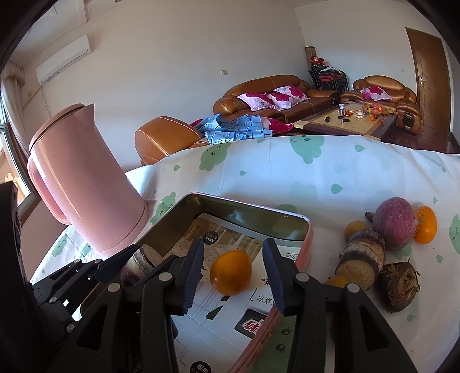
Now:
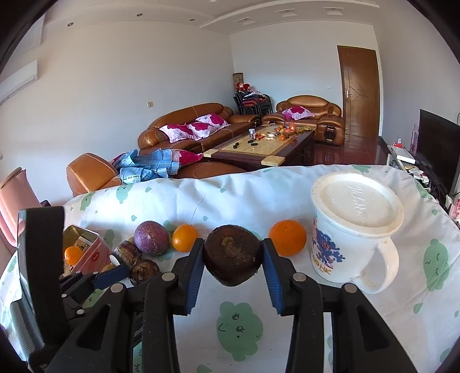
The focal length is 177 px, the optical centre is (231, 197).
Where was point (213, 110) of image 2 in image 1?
[290, 82]
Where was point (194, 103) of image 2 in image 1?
[269, 74]
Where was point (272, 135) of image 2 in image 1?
[361, 113]
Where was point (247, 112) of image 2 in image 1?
[323, 87]
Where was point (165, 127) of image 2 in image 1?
[244, 95]
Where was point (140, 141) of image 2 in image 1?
[216, 108]
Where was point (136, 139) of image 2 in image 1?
[211, 106]
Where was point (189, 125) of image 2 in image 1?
[269, 95]
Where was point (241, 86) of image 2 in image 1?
[315, 60]
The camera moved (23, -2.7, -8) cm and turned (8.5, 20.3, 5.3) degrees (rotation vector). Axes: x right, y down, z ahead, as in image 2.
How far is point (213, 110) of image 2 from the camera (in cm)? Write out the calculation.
Same point in image 1: (290, 82)
Lens distortion: too large to triangulate
Estimated depth: about 311.0 cm
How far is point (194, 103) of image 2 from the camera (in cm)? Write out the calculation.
Same point in image 1: (269, 74)
Lens distortion: too large to triangulate
Estimated depth: about 305.3 cm
